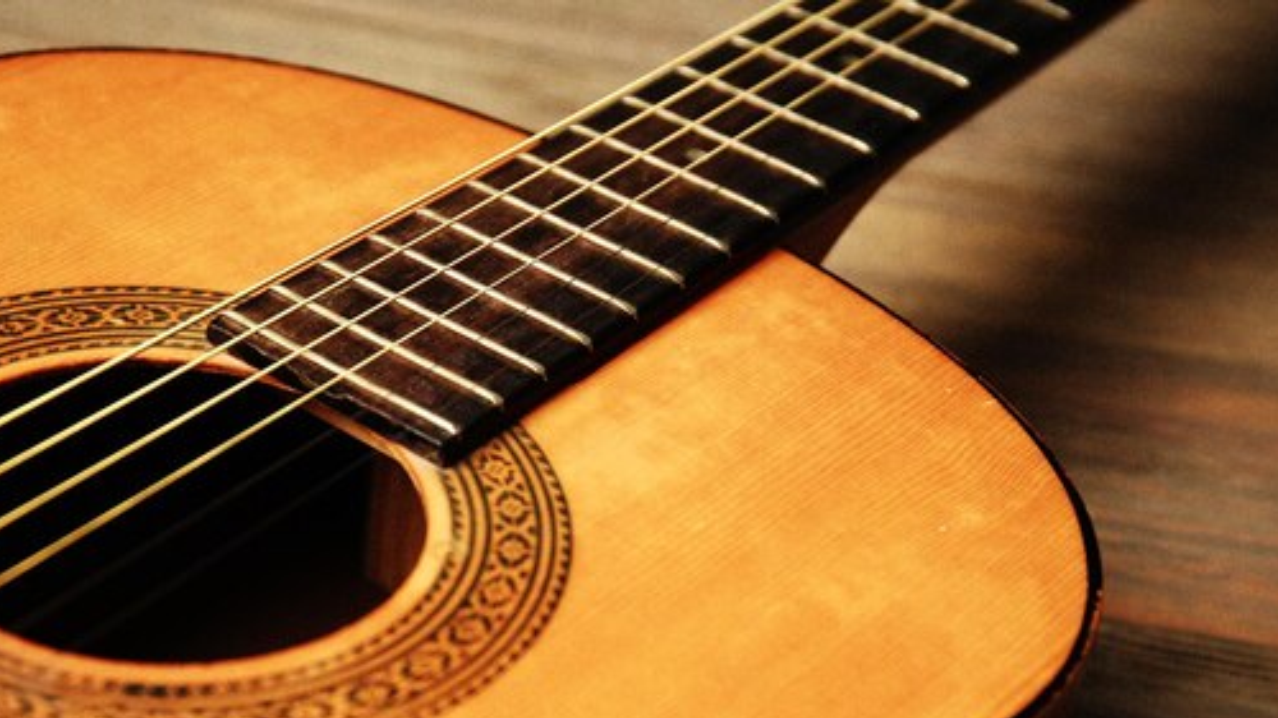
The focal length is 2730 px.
Euclidean distance the fret wire at pixel (356, 379) to pixel (734, 118) (centimeters): 12.7
the fret wire at pixel (356, 379) z-depth (centimeters): 50.3
spatial distance pixel (272, 136) to pixel (134, 381) (centimeters): 7.8
